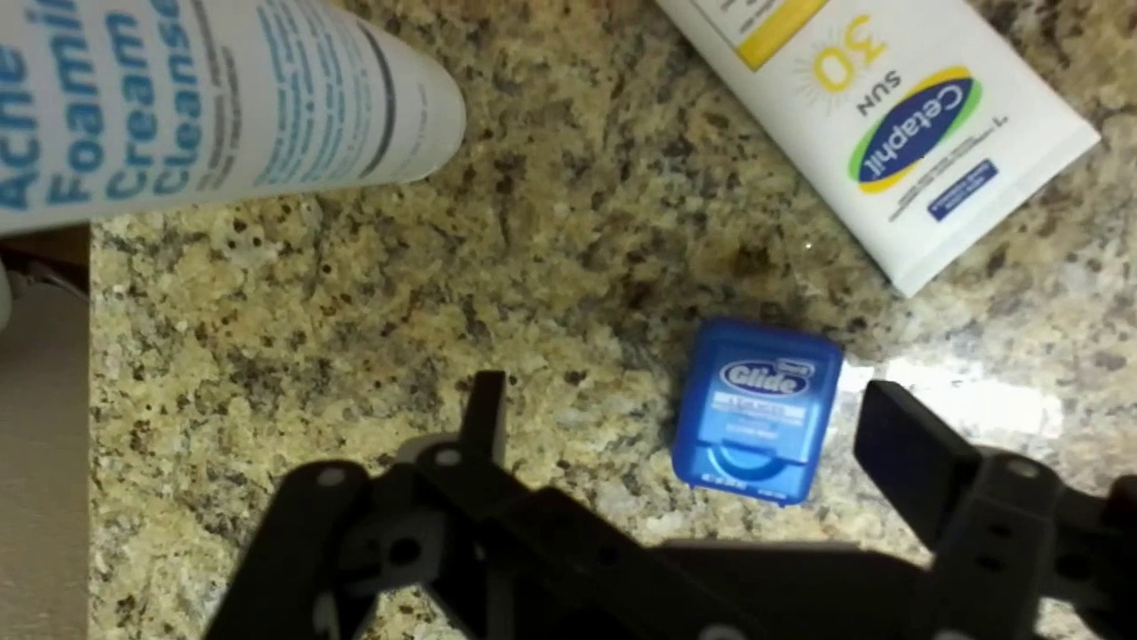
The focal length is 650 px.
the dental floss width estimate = 4.0 centimeters
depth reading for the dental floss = 18.2 centimeters
